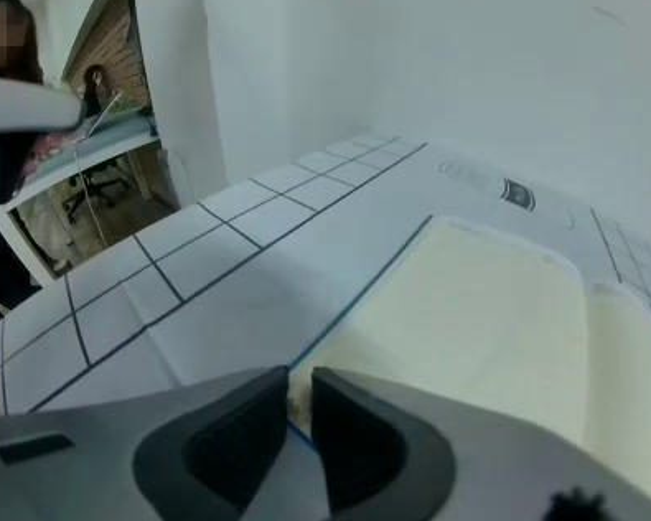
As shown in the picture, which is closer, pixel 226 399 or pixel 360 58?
pixel 226 399

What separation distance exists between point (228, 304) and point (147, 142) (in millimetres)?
856

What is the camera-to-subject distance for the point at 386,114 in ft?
1.372

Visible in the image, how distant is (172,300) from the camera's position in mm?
145

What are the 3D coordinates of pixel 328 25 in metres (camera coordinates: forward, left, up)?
(0.363, -0.016, 0.448)

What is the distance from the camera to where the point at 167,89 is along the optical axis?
470 mm

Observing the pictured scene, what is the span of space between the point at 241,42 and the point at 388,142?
0.339 metres

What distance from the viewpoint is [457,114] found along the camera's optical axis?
0.349 m

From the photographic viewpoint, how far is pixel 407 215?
0.759 feet

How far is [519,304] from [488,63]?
0.357 metres

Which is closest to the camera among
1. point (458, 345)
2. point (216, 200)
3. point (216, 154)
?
point (458, 345)

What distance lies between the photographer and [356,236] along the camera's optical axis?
0.204 m

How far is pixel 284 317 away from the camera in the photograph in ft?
0.474

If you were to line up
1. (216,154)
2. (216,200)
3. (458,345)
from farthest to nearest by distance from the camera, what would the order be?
(216,154), (216,200), (458,345)

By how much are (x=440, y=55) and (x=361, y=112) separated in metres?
0.182

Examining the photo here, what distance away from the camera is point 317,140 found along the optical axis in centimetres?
54.0

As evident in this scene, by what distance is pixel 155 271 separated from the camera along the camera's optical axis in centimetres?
16.1

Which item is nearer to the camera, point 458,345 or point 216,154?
point 458,345

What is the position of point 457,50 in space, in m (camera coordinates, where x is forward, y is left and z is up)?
(0.287, -0.211, 0.316)

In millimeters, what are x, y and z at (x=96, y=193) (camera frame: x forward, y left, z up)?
(1620, 2010, 568)

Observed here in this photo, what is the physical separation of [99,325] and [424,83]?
515mm

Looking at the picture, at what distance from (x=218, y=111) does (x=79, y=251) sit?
1.691 meters
